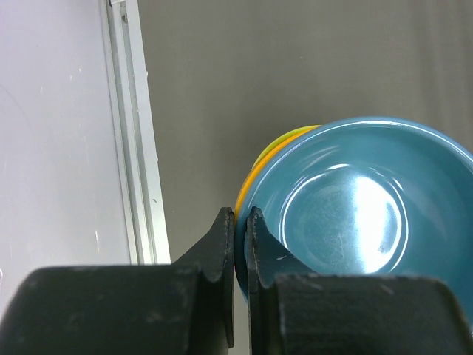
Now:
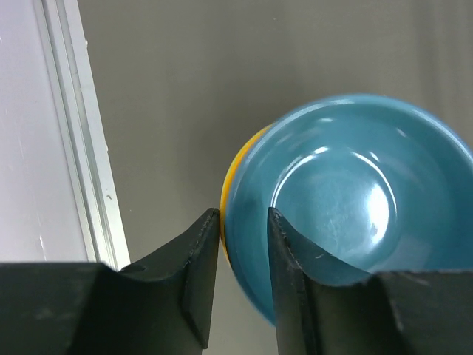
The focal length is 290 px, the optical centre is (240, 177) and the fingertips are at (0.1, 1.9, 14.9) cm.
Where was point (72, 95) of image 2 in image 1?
[130, 115]
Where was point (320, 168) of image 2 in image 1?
[333, 183]
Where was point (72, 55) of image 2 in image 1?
[133, 82]
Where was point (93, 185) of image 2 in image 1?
[141, 190]
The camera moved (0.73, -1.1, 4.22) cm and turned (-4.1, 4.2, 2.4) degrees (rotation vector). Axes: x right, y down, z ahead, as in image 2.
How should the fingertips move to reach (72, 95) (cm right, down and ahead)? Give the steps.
Same point in image 1: (130, 115)
Lens distortion: small
Without the rotation = (130, 115) rotated by (4.1, -4.2, -2.4) degrees = (100, 96)
Parallax in x = 100 − 72 = 28 px
Pixels from centre = 100 − 240 = -140 px
Depth = (focal length × move right − pixels from centre × move ahead) / parallax = (290 × 0.73 − (-140) × 4.22) / 28 = (211.7 − (-590.8)) / 28 = 802.5 / 28 = 28.7 cm
Right of the camera ≈ -16.8 cm
Down from the camera ≈ -8.2 cm
Offset = (right, down, depth) − fingertips = (-16.8, -8.2, 28.7) − (0.1, 1.9, 14.9) = (-16.9, -10.1, 13.8) cm
Would the fingertips close on that exact spot? no
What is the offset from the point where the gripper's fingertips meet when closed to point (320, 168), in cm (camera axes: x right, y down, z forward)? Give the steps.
Same point in image 1: (333, 183)
Lens distortion: too large to triangulate
Estimated depth ≈ 15.7 cm
Right of the camera = (x − centre x) × depth / focal length = (320 − 240) × 15.7 / 290 = 4.3 cm
Down from the camera = (y − centre y) × depth / focal length = (168 − 177) × 15.7 / 290 = -0.5 cm
Offset = (right, down, depth) − fingertips = (4.3, -0.5, 15.7) − (0.1, 1.9, 14.9) = (4.2, -2.4, 0.8) cm
Would the fingertips close on that exact spot? no
